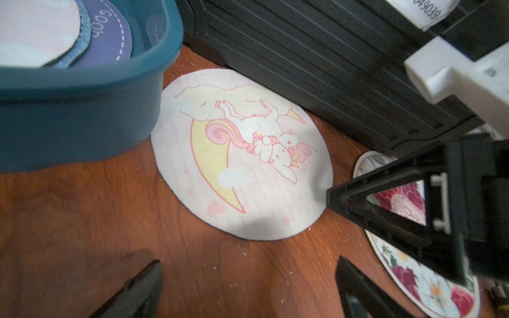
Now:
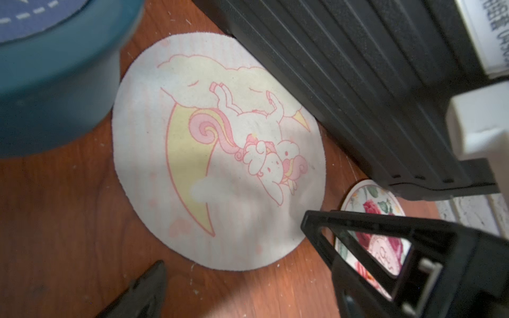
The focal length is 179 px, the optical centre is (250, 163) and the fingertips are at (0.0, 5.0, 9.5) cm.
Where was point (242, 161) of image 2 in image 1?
[253, 153]
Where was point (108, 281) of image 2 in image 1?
[175, 248]
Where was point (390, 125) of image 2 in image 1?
[371, 94]
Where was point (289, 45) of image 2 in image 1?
[270, 57]
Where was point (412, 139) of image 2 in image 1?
[393, 100]
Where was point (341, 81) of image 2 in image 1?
[317, 71]
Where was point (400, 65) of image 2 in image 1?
[357, 44]
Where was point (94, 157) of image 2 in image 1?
[148, 161]
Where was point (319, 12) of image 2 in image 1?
[285, 27]
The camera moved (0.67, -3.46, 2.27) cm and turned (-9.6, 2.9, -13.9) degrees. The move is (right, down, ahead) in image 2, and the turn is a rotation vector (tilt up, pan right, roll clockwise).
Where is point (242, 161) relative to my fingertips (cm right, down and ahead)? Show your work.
Match in image 1: (253, 153)
Lens distortion: small
Corrected for the turn = (253, 153) rotated by (9.6, -2.9, 13.9) degrees = (250, 123)
Parallax in y = 123 - 161 = -38 px
Pixels from centre = 123 - 163 = -40 px
Depth = (focal length · move down - pixels from centre · move ahead) / parallax = (179 · (-3.46) - (-40) · 2.27) / (-38) = (-619.34 - (-90.8)) / (-38) = -528.54 / (-38) = 13.9 cm
Right of the camera = (x - centre x) · depth / focal length = (242 - 250) · 13.9 / 179 = -0.6 cm
Down from the camera = (y - centre y) · depth / focal length = (161 - 163) · 13.9 / 179 = -0.2 cm
Offset = (right, down, depth) - fingertips = (-0.6, -0.2, 13.9) - (0.0, 5.0, 9.5) = (-0.6, -5.2, 4.4) cm
Is that point where the fingertips would close? no
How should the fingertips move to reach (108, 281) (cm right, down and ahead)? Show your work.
Match in image 1: (175, 248)
Lens distortion: small
Corrected for the turn = (175, 248) rotated by (9.6, -2.9, 13.9) degrees = (154, 195)
Parallax in y = 195 - 281 = -86 px
Pixels from centre = 195 - 163 = 32 px
Depth = (focal length · move down - pixels from centre · move ahead) / parallax = (179 · (-3.46) - 32 · 2.27) / (-86) = (-619.34 - 72.64) / (-86) = -691.98 / (-86) = 8.0 cm
Right of the camera ≈ -6.4 cm
Down from the camera ≈ 5.0 cm
Offset = (right, down, depth) - fingertips = (-6.4, 5.0, 8.0) - (0.0, 5.0, 9.5) = (-6.4, 0.0, -1.5) cm
Is that point where the fingertips would close? no
